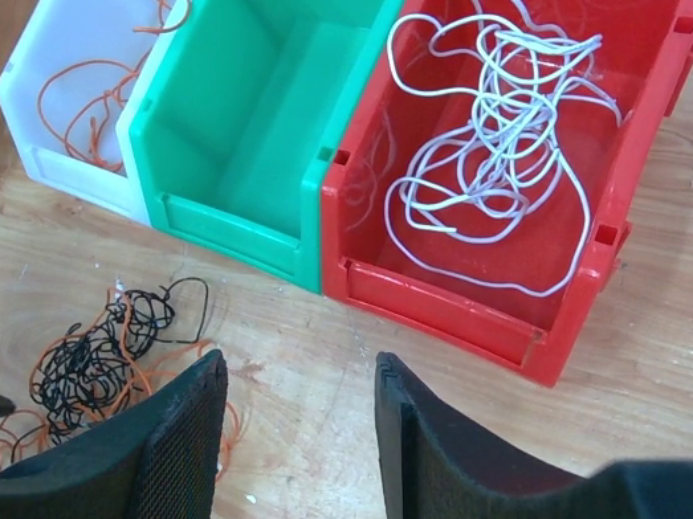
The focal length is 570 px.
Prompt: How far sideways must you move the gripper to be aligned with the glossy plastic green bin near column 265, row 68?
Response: 3.3cm to the left

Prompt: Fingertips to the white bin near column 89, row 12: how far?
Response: Roughly 34.5cm

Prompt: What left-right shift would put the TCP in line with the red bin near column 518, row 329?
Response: 8.9cm to the right

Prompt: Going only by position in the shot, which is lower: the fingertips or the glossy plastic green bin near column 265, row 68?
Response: The fingertips

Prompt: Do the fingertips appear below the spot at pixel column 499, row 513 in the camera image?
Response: No

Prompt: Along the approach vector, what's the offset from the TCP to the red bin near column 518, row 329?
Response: Roughly 6.5cm

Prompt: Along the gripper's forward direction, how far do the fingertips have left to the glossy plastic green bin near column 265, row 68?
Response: Roughly 26.7cm

